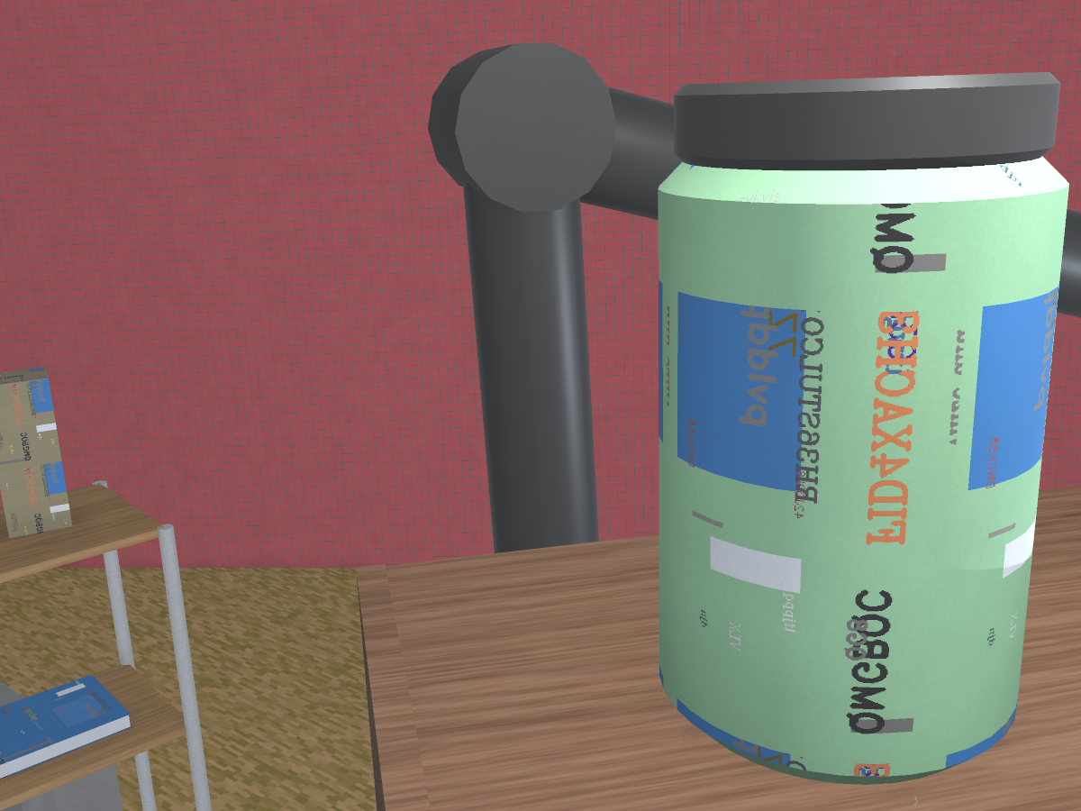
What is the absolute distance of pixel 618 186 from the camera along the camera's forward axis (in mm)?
451

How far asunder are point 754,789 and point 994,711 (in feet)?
0.163

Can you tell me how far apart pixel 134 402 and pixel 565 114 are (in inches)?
142.84

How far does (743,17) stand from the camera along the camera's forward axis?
3283 millimetres

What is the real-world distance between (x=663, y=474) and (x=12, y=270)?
3.904 metres

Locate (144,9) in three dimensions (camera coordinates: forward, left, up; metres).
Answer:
(3.399, 1.229, 1.229)

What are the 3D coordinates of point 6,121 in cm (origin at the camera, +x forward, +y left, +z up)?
(352.6, 171.9, 91.5)

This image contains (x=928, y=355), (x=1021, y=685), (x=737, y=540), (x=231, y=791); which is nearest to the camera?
(x=928, y=355)

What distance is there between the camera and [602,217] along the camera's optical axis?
3.478 m

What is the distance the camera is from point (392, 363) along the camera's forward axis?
12.015 feet

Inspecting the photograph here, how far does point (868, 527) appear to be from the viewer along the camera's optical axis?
7.74 inches

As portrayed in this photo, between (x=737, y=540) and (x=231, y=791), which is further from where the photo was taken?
(x=231, y=791)

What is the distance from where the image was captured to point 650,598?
300 mm

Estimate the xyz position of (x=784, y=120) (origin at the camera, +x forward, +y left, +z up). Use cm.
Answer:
(18.6, -4.1, 4.8)

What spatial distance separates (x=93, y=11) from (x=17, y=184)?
620 mm

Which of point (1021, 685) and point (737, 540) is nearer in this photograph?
point (737, 540)

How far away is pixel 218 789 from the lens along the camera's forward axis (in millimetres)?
2659

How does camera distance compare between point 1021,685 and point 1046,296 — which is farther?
point 1021,685

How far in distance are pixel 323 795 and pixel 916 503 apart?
266.2 centimetres

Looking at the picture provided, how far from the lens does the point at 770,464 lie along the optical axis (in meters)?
0.200

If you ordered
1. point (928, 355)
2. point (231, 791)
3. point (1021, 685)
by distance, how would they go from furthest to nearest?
point (231, 791) > point (1021, 685) > point (928, 355)

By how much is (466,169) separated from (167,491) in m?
3.686

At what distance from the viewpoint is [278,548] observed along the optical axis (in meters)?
3.882
